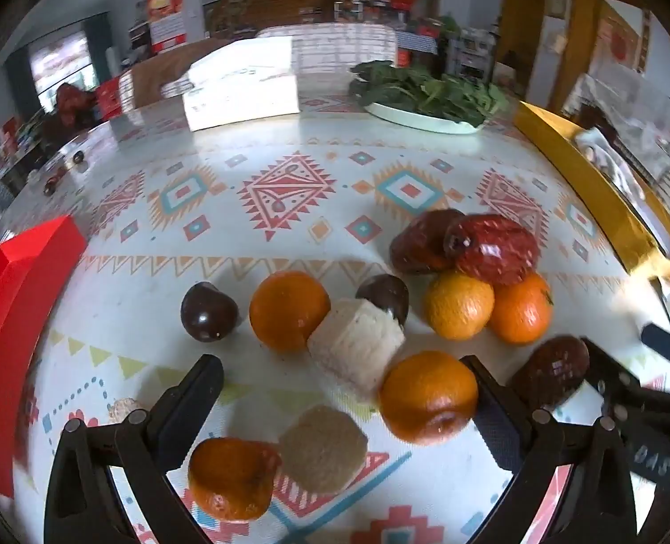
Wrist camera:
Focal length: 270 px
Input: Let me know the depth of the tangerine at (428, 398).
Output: Somewhere near 7.6 cm.
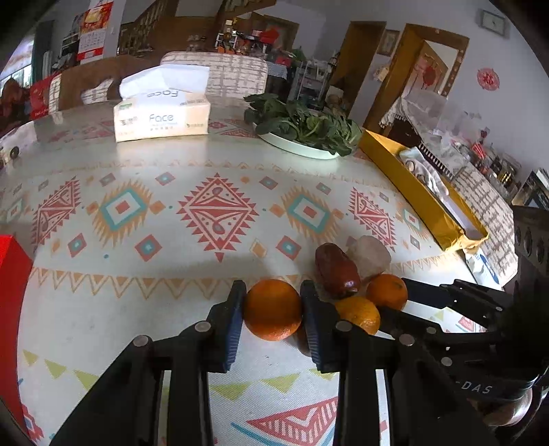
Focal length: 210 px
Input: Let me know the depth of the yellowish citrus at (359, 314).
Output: Somewhere near 11.2 cm.
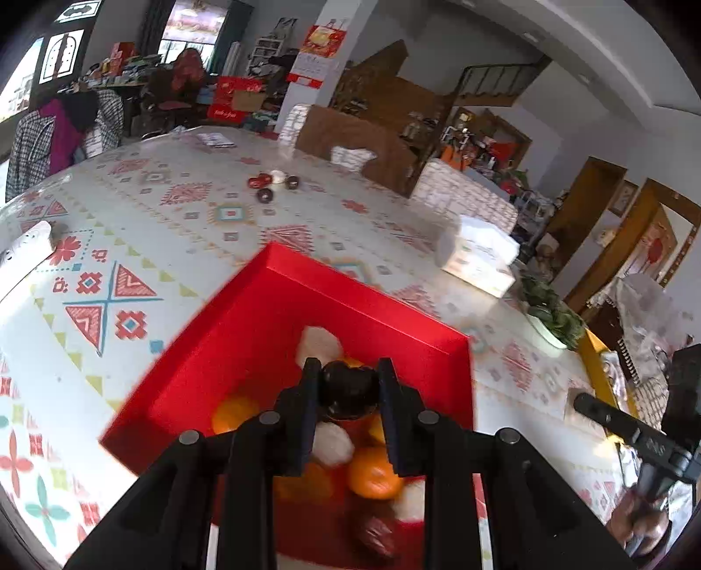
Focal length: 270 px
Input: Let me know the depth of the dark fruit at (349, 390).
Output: Somewhere near 9.9 cm.
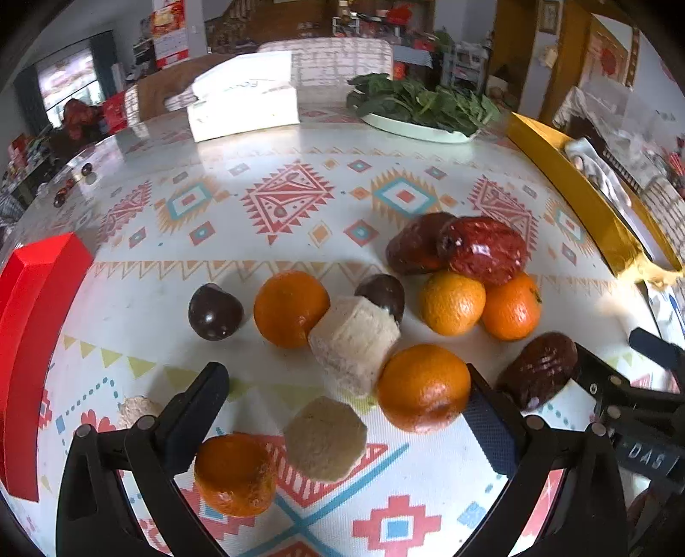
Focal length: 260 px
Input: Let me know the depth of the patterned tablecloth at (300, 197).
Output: Somewhere near 18.6 cm.
